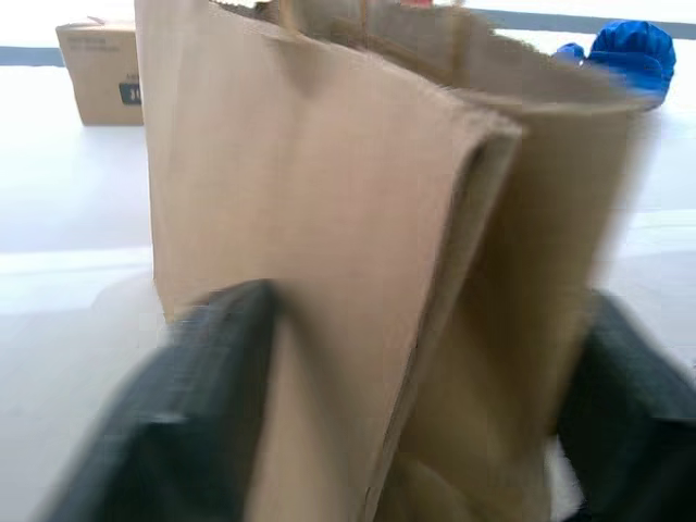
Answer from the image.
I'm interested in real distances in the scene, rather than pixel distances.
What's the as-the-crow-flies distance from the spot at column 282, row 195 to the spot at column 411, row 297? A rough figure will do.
4 centimeters.
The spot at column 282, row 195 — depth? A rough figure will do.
9 centimeters.
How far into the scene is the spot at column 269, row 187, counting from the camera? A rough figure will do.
9 centimeters.
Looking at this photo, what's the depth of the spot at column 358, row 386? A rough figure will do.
7 centimeters.
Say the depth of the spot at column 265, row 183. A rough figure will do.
9 centimeters.
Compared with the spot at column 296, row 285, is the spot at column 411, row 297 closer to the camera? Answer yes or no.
Yes.
